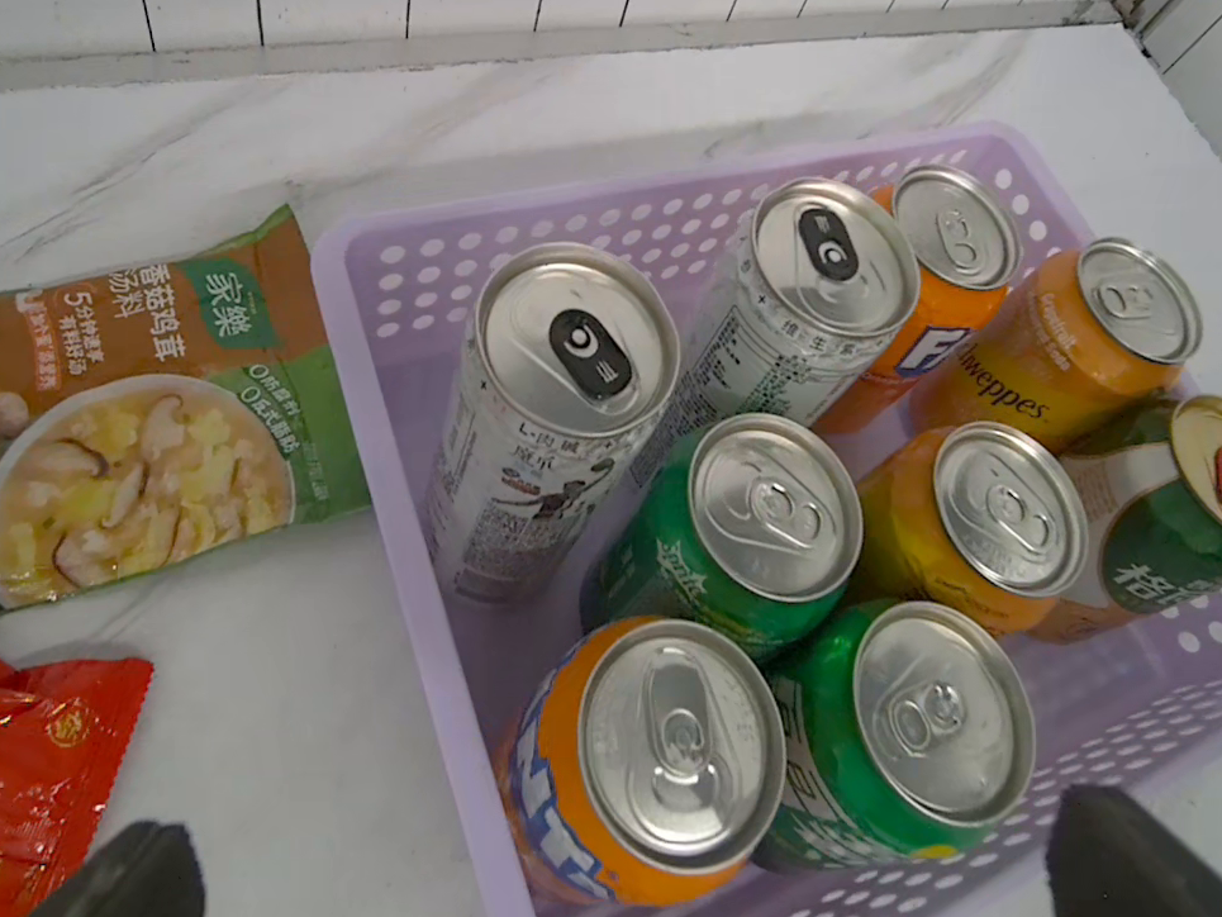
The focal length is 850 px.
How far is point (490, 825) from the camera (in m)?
0.219
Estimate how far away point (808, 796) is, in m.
0.236
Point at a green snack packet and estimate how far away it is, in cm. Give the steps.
Location: (123, 407)
Edges: (81, 279), (155, 567)
Size in the image = sqrt((155 - 81)**2 + (567 - 279)**2) = 297 px
Physical size ~ 11.1 cm
Depth = focal length * physical size / size in the image = 850 * 11.1 / 297 = 31.8 cm
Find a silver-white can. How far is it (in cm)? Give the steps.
Location: (571, 338)
Edges: (455, 395), (629, 459)
Size in the image = sqrt((629 - 455)**2 + (459 - 395)**2) = 185 px
Physical size ~ 4.7 cm
Depth = focal length * physical size / size in the image = 850 * 4.7 / 185 = 21.6 cm
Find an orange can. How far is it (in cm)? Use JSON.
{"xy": [1094, 333], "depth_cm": 30.5}
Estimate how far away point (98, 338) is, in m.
0.321
